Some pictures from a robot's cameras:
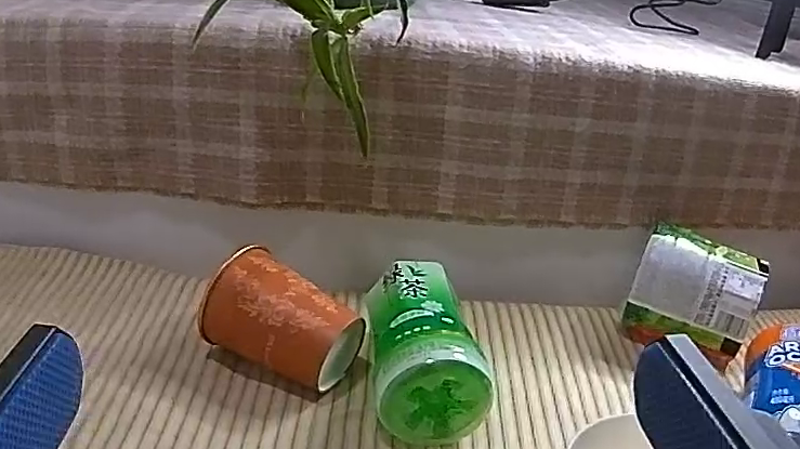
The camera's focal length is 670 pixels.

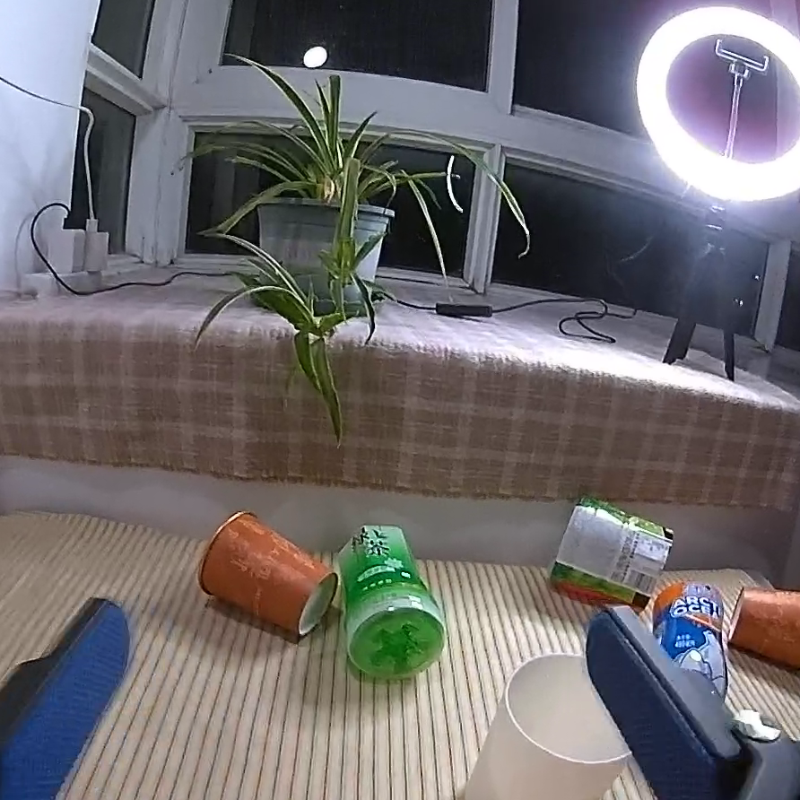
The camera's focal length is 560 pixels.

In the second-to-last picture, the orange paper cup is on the left.
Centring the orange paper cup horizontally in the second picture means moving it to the right.
